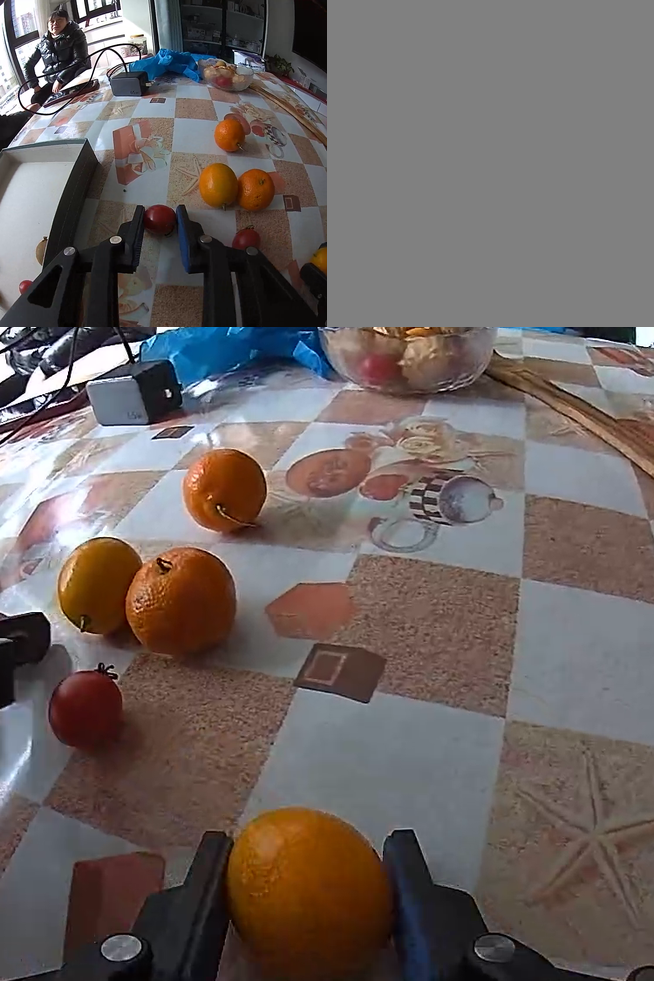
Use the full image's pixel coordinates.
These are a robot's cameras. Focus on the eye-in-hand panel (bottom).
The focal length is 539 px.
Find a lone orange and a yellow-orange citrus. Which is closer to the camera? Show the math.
Lone orange: at (224, 488), depth ~ 20.2 cm
Yellow-orange citrus: at (307, 891), depth ~ 9.3 cm
Comparison: 9.3 < 20.2
Closer to the camera: yellow-orange citrus
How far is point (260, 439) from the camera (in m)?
0.286
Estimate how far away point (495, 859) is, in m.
0.124
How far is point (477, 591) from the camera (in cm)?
18.3
